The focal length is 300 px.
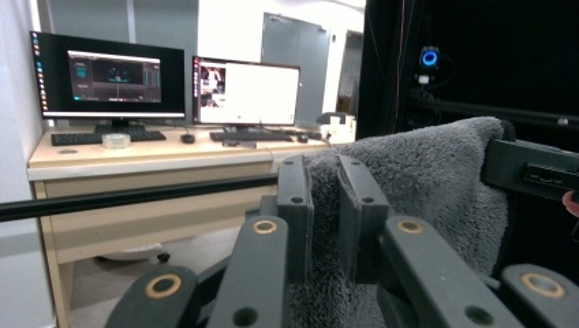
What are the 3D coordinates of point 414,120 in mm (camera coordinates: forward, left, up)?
(1382, -590, 199)

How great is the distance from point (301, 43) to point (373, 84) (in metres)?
4.00

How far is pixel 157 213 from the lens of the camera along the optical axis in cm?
126.7

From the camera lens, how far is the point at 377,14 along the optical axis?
1210mm

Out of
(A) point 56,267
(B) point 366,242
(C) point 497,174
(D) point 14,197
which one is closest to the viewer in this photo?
(B) point 366,242

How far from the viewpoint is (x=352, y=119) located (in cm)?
225.6

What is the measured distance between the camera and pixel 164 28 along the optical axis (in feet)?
5.22

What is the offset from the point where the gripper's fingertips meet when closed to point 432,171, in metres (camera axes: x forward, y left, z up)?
(0.037, -0.062, 0.003)

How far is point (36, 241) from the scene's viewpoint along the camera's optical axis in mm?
1024

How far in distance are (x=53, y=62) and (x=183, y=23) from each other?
0.66 meters

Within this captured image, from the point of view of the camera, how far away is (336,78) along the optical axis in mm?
5438

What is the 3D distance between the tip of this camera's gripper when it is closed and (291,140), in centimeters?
151.4

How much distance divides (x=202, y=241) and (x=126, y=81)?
1.04 m

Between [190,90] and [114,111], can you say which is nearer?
[114,111]

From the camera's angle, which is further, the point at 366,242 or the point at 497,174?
the point at 497,174

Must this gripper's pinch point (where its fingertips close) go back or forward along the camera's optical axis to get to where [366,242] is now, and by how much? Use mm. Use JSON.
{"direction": "back", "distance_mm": 41}

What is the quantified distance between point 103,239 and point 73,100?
0.64m

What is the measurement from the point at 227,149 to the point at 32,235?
0.77 meters

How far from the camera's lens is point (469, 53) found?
3.905ft

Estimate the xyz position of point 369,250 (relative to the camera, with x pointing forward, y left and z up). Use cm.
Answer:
(7.2, -2.0, -2.1)

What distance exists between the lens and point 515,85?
3.521 ft

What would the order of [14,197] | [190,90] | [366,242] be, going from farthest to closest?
[190,90], [14,197], [366,242]

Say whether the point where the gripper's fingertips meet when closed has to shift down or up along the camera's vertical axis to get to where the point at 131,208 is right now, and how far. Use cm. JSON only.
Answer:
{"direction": "down", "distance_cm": 17.8}

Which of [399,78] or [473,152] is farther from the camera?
[399,78]

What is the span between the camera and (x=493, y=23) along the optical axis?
1.10 m

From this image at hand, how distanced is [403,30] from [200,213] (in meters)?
1.21

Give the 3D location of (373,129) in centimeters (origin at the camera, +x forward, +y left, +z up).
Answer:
(138.1, -39.7, 16.0)
